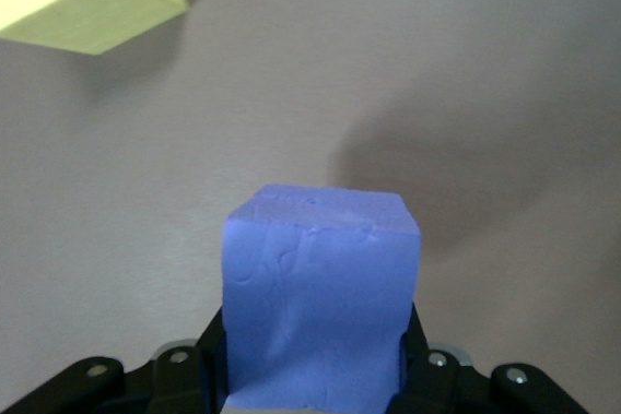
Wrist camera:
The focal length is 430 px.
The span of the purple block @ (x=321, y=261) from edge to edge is 5 centimeters.
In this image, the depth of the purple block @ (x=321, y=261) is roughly 12 centimeters.
